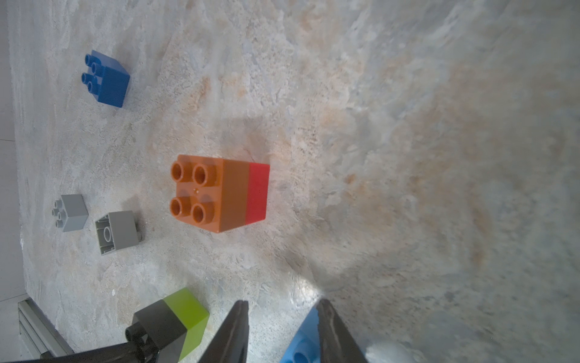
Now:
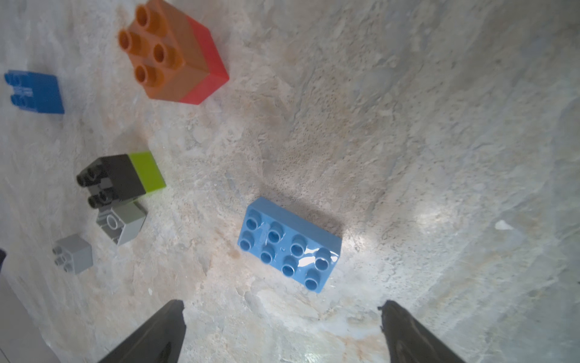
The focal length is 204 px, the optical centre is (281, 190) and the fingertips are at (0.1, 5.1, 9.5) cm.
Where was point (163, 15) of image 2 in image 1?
[221, 173]
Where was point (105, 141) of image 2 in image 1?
[140, 158]
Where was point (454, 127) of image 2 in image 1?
out of view
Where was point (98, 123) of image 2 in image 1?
[142, 139]
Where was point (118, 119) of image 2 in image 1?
[159, 153]
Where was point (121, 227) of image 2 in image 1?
[112, 246]
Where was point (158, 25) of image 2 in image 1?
[215, 179]
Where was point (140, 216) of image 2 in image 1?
[135, 242]
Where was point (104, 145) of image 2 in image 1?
[137, 159]
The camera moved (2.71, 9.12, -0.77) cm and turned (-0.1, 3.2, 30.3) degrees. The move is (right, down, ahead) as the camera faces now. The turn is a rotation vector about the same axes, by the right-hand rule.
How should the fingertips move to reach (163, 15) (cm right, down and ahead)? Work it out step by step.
Same point in image 1: (221, 173)
Lens distortion: small
Corrected for the turn = (221, 173) rotated by (0.1, -3.2, -30.3) degrees = (208, 209)
Shift in y = 209 - 15 = 194 px
Pixels from centre = 209 - 190 = 19 px
Depth = (focal length × move down - pixels from centre × move ahead) / shift = (204 × 9.12 - 19 × (-0.77)) / 194 = (1860.48 - (-14.63)) / 194 = 1875.11 / 194 = 9.7 cm
Right of the camera ≈ -5.6 cm
Down from the camera ≈ -7.8 cm
Offset = (right, down, depth) - fingertips = (-5.6, -7.8, 9.7) - (0.1, 5.1, 9.5) = (-5.7, -12.9, 0.2) cm
Between the fingers? no
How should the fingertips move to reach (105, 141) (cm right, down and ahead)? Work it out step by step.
Same point in image 1: (140, 158)
Lens distortion: small
Corrected for the turn = (140, 158) rotated by (0.1, -3.2, -30.3) degrees = (126, 238)
Shift in y = 238 - 141 = 97 px
Pixels from centre = 238 - 190 = 48 px
Depth = (focal length × move down - pixels from centre × move ahead) / shift = (204 × 9.12 - 48 × (-0.77)) / 97 = (1860.48 - (-36.96)) / 97 = 1897.44 / 97 = 19.6 cm
Right of the camera ≈ -16.9 cm
Down from the camera ≈ -4.5 cm
Offset = (right, down, depth) - fingertips = (-16.9, -4.5, 19.6) - (0.1, 5.1, 9.5) = (-17.0, -9.6, 10.1) cm
Between the fingers? no
